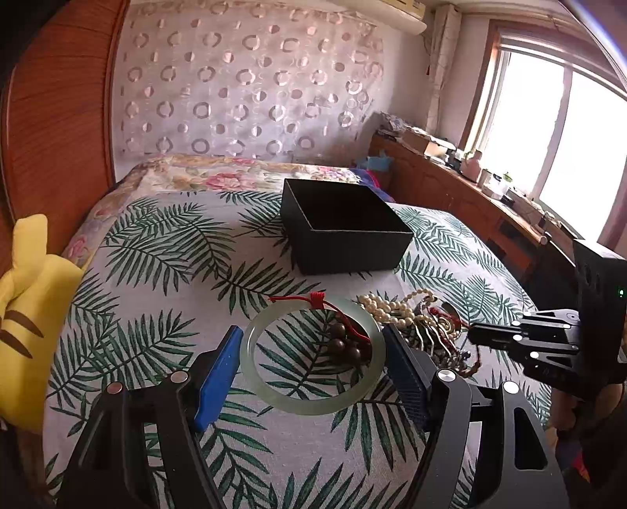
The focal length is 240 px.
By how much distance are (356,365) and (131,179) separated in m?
1.256

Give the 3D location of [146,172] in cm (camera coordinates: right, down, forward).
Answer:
(-83.0, -46.9, 92.1)

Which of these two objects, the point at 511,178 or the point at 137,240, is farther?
the point at 511,178

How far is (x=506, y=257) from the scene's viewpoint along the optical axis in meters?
1.056

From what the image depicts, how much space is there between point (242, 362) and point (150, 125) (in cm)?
222.2

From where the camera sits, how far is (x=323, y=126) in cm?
190.9

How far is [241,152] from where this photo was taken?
6.176 ft

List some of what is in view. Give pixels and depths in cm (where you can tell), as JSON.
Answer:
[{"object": "jade bangle", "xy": [312, 354]}, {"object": "bed", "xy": [157, 294], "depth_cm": 19.4}]

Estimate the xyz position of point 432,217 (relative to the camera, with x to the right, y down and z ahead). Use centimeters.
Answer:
(25.9, -10.7, 47.0)

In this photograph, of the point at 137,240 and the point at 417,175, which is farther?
the point at 417,175

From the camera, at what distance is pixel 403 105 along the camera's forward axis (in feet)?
6.254

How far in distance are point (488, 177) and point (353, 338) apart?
174.5cm

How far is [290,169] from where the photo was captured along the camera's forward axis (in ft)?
4.365

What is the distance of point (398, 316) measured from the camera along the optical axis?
0.676 feet

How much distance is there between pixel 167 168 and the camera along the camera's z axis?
1019mm

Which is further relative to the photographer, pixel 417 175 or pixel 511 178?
pixel 417 175

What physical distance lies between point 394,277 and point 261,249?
163 millimetres

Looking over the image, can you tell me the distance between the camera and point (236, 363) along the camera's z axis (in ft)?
0.329
